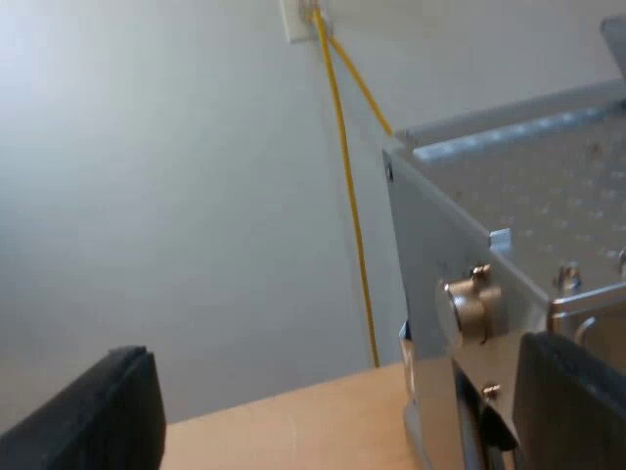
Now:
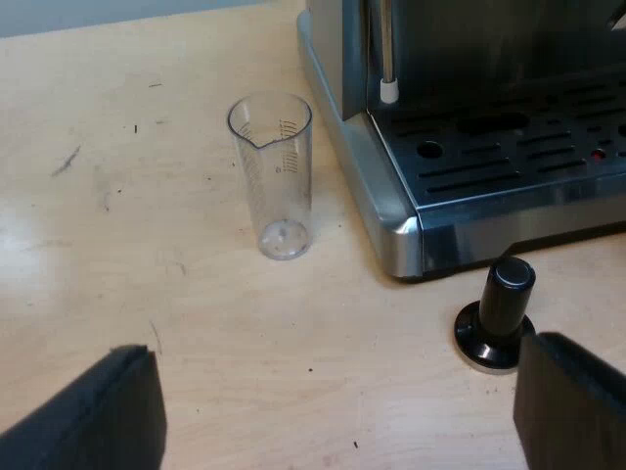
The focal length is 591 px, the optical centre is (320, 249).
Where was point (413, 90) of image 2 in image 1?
out of view
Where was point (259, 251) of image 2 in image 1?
out of view
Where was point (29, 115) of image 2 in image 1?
out of view
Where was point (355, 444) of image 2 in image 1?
out of view
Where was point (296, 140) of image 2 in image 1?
out of view
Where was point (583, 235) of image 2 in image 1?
out of view
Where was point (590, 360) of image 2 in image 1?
on the gripper
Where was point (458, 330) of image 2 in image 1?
out of view
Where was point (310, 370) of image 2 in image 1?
out of view
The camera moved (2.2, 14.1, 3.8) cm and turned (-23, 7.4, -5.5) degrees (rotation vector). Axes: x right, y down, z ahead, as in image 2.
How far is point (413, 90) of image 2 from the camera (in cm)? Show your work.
In image 1: out of view, so can't triangulate
Depth by eye ≈ 45.0 cm
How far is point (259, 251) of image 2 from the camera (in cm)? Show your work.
In image 1: out of view, so can't triangulate
Depth by eye ≈ 43.6 cm
